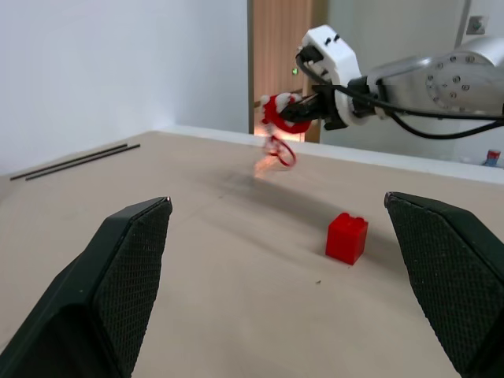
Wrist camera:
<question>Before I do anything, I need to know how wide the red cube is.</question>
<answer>About 0.039m.</answer>
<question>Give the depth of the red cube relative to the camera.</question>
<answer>About 0.293m.</answer>
